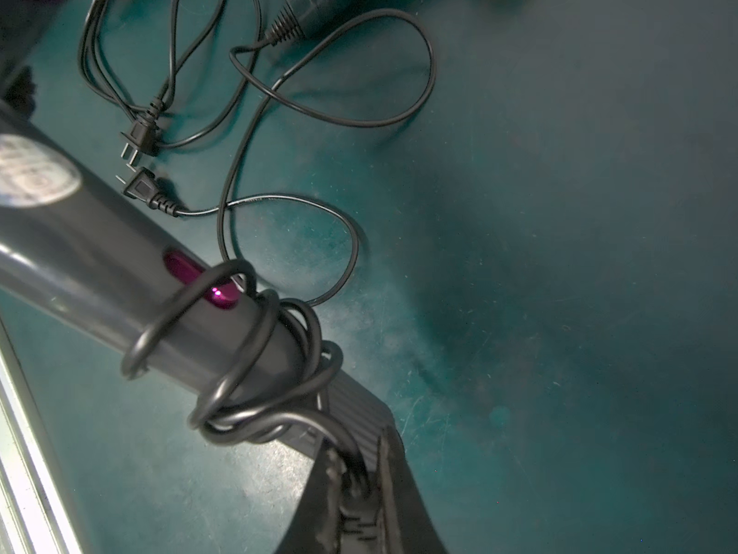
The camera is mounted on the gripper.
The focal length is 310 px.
i need the depth for the spot at x=633, y=63
Round it. Spell it out.
twenty-four centimetres

Please determine how far apart the spot at x=345, y=79 and the spot at x=72, y=104 are. Round it. Spell it out.
twenty-nine centimetres

What's the depth of the spot at x=463, y=149 in this frame? Round it. Spell it out.
twenty-five centimetres

